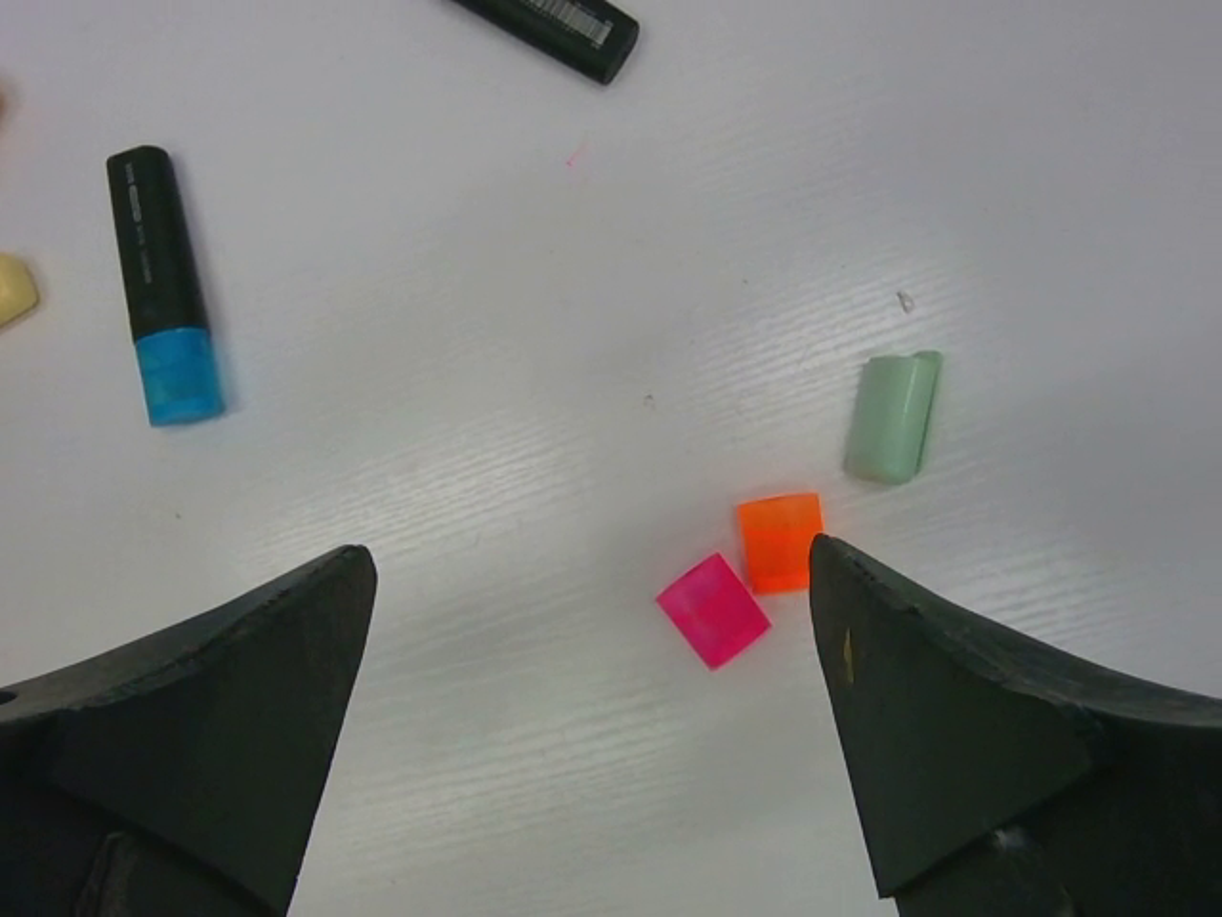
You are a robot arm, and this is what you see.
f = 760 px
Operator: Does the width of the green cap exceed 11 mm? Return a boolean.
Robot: True
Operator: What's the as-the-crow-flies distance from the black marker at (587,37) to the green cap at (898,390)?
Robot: Estimated: 158 mm.
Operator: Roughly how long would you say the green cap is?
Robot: I'd guess 39 mm.
